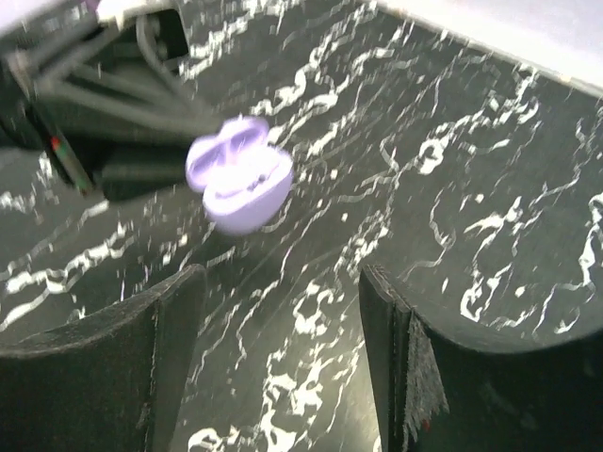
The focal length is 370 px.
[request] What distance separates the spot at pixel column 59, row 324 from the spot at pixel column 540, row 221? (in centimeters)
[reply] 41.9 cm
[request] What is the distance between the camera and the spot at pixel column 176, row 209? (in centimeters)
[reply] 34.8 cm
[request] How distant is the spot at pixel column 310, row 263 from the spot at pixel column 588, row 54? (in centimeters)
[reply] 38.5 cm
[request] Checking: how far is the spot at pixel column 436, row 366 from my camera right now? (in centimeters)
[reply] 7.0 cm
